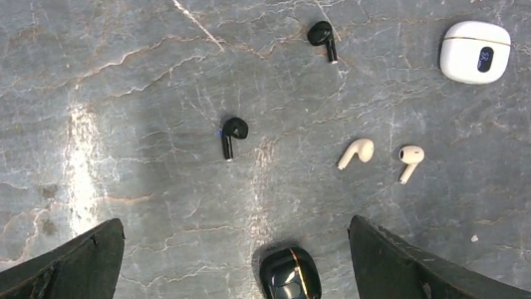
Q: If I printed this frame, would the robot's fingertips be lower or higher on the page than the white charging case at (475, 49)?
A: lower
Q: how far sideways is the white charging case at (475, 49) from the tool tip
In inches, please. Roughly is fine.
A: right: 7 inches
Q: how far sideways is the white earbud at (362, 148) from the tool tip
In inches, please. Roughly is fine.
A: right: 4 inches
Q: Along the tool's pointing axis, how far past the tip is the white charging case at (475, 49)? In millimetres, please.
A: about 179 millimetres
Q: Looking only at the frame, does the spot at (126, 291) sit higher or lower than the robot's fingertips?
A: lower
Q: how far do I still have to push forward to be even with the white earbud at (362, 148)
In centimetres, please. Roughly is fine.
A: about 13 centimetres
